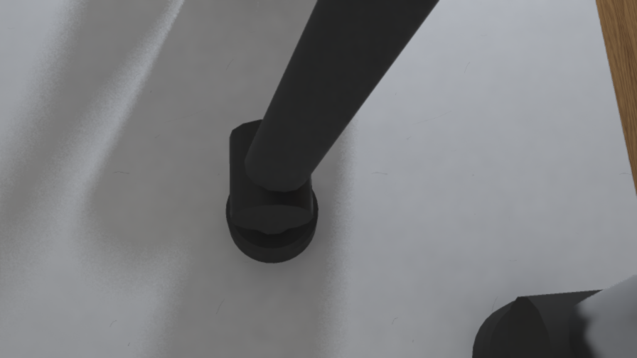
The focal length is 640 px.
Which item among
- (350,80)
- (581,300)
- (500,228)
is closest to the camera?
(350,80)

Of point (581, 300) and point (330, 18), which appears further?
point (581, 300)

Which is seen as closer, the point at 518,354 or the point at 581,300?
the point at 581,300

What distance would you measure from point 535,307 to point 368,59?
8.29 inches

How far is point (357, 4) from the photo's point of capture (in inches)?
9.37

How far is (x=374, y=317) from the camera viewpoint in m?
0.509

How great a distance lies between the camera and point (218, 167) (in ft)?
1.800

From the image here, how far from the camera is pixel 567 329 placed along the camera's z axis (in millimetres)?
375

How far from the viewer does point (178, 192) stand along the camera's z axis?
0.539 m

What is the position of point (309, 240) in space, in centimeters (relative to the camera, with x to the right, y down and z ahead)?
(-0.7, 4.9, 51.2)

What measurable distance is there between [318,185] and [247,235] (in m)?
0.086

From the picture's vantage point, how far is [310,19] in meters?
0.275

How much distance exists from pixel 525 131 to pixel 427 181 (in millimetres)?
105

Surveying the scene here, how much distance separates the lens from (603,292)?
351 millimetres

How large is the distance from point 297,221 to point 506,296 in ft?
0.653

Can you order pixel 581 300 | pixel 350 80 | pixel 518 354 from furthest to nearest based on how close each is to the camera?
pixel 518 354 > pixel 581 300 > pixel 350 80

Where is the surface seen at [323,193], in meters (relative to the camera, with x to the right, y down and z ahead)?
(0.005, 0.012, 0.545)

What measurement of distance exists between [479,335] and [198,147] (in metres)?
0.279

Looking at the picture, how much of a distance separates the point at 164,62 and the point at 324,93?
0.330 metres

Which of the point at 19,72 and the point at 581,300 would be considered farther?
the point at 19,72

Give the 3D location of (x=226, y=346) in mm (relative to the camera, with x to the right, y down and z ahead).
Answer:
(-71, 130, 495)

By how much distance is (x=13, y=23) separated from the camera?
1.935 feet

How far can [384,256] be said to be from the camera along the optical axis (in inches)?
20.78
